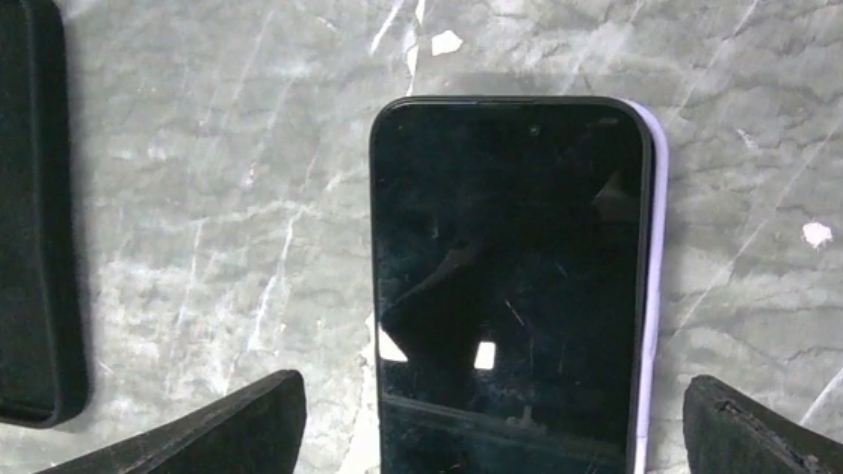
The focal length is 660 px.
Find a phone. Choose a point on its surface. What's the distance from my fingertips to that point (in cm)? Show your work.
Where the fingertips would meet: at (494, 387), depth ≈ 14.9 cm
Phone: at (518, 180), depth ≈ 16.9 cm
Ahead = object depth - fingertip depth = 16.9 - 14.9 = 2.0 cm
Right of the fingertips ≈ 0.6 cm
Down from the fingertips ≈ -5.1 cm
Total distance = √(ahead² + right² + down²) = √(2.0² + 0.6² + (-5.1)²) = 5.5 cm
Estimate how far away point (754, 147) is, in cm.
16.7
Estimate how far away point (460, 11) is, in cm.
18.0
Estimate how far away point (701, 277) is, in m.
0.176
